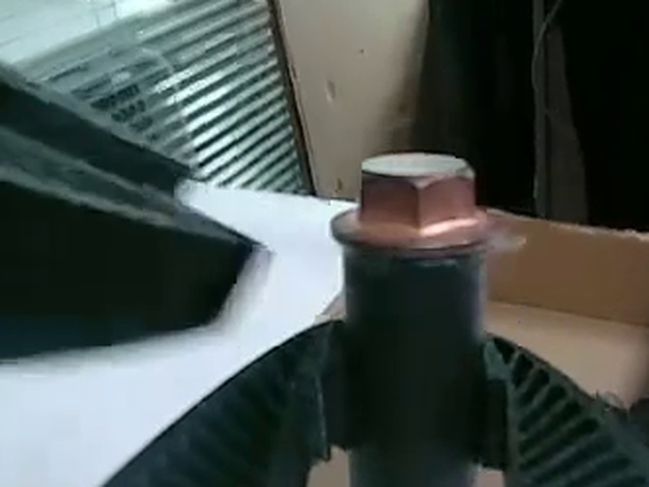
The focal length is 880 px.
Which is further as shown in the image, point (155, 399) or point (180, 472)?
point (155, 399)

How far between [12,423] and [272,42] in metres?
0.878

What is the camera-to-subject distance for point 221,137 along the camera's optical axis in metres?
1.180

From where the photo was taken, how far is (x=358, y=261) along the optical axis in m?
0.124

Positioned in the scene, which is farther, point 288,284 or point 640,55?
point 640,55

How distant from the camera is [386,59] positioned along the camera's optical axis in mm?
1437

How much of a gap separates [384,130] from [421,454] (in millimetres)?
1353

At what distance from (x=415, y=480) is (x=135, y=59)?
39.06 inches

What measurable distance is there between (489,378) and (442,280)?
18mm

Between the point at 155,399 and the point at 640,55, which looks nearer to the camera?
the point at 155,399

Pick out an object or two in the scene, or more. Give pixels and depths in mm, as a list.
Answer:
- black sleeve [409,341]: 124 mm
- copper bolt [419,202]: 120 mm

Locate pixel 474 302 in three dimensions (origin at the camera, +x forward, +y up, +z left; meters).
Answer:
(0.125, -0.008, -0.021)

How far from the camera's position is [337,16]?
1304 mm

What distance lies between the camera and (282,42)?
1.219 m

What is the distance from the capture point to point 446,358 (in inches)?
4.94

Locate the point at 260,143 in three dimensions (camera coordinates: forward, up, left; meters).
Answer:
(1.242, 0.139, 0.087)

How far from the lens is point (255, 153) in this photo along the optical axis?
4.056 feet

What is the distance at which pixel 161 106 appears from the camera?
109.8 centimetres
